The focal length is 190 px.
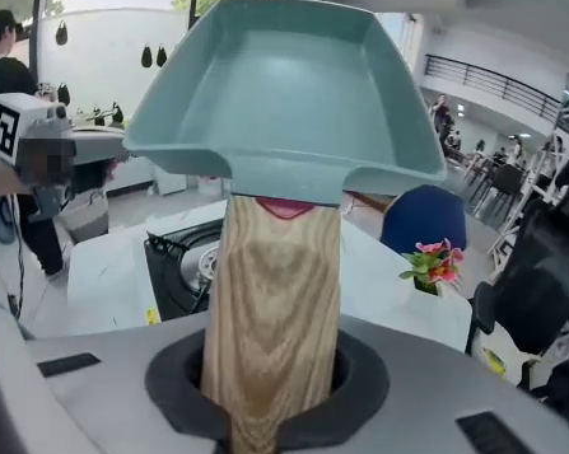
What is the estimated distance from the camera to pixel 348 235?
51.6 centimetres

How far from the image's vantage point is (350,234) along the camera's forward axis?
52.2cm

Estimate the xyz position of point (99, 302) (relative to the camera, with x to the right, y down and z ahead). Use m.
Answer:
(-0.336, 0.147, 0.261)

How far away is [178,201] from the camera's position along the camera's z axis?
196.9 centimetres

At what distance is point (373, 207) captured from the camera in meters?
2.52

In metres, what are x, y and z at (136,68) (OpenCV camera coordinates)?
(-1.687, -1.811, 1.439)

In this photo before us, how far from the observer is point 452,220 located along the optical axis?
2.658 feet

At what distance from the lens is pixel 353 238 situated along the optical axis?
20.05 inches

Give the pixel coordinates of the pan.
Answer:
(284,94)

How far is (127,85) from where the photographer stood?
1.50m

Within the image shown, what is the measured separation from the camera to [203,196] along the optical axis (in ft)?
6.84
